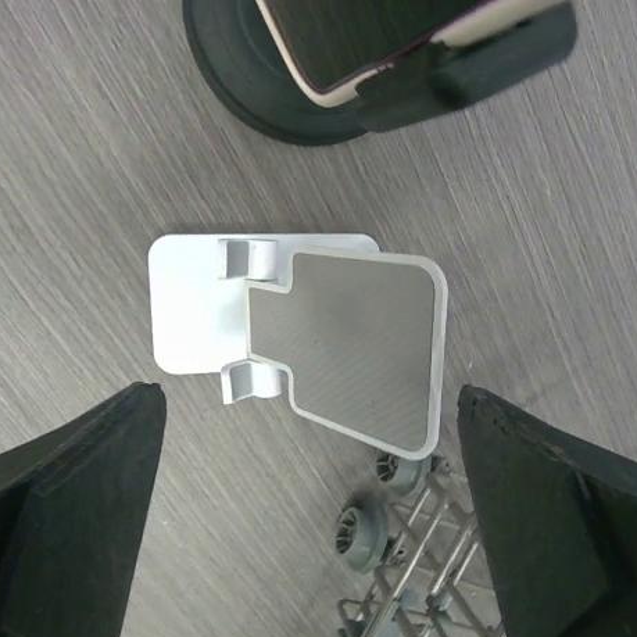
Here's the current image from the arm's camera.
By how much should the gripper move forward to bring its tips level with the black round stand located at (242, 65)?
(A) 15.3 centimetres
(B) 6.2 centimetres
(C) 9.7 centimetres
(A)
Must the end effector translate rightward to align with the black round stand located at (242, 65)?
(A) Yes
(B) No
(B)
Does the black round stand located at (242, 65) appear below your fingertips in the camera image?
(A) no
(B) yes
(A)
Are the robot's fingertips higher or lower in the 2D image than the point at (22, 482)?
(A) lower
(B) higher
(B)
